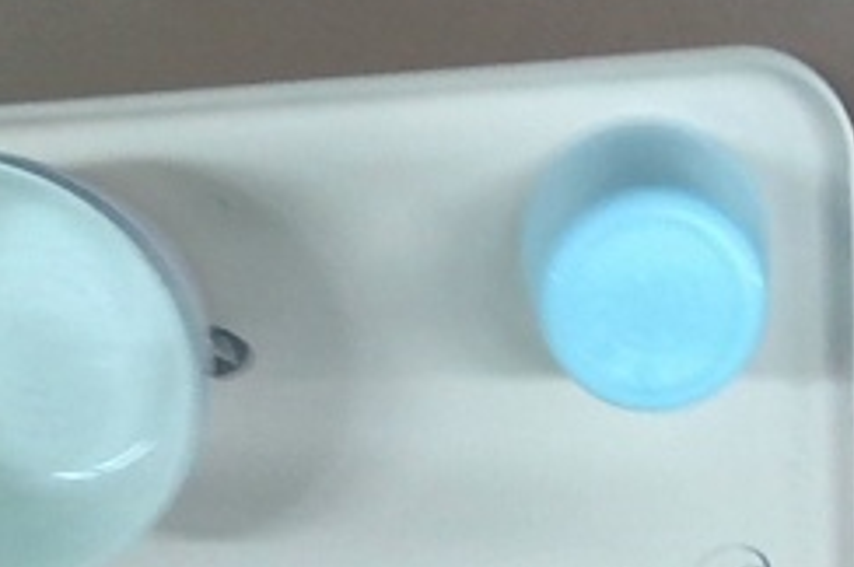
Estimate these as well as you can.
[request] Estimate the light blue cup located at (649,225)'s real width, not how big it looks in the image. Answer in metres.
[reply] 0.059 metres.
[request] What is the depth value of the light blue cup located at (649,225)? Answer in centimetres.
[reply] 32.1 centimetres.
